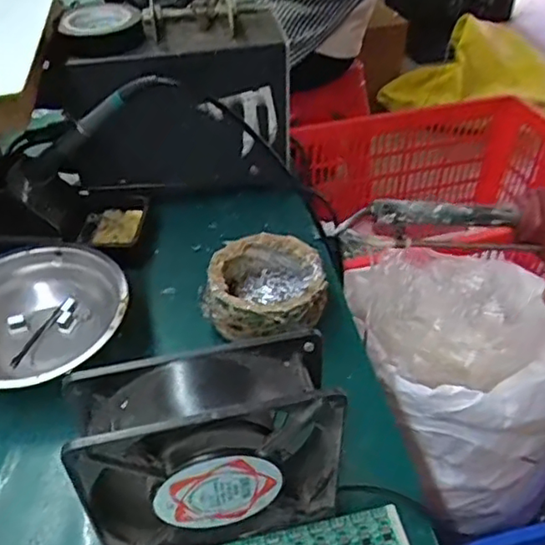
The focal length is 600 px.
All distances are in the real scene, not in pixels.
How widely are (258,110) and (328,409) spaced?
0.32 m

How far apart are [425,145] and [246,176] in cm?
114.7

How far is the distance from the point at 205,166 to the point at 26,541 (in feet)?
1.09

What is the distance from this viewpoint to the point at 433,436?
0.76 metres

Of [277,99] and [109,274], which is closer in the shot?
[109,274]

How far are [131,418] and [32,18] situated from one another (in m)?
0.32

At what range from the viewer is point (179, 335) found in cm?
43.7

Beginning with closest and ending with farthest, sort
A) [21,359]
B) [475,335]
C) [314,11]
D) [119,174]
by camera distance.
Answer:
[21,359] → [119,174] → [475,335] → [314,11]

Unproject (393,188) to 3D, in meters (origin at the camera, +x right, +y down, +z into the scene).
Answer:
(0.325, -0.226, 1.636)

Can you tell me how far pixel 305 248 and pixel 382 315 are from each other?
45.4 cm

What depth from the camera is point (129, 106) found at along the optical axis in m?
0.50

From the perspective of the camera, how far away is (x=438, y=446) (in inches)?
30.23

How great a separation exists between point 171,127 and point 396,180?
1.18 metres

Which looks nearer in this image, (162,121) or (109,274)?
(109,274)

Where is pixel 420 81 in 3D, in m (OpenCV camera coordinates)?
(0.632, -0.814, 2.603)

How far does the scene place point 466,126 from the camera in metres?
1.72

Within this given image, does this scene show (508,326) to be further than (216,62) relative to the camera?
Yes

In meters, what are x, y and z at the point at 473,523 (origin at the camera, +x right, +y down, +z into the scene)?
(0.293, 0.367, 0.878)

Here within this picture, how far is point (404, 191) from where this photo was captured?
168.0 cm

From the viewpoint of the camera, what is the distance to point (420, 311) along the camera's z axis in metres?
0.88

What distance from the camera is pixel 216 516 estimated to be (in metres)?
0.30

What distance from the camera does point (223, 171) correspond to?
0.55m

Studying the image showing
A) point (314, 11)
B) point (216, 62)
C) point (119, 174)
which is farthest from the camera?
point (314, 11)
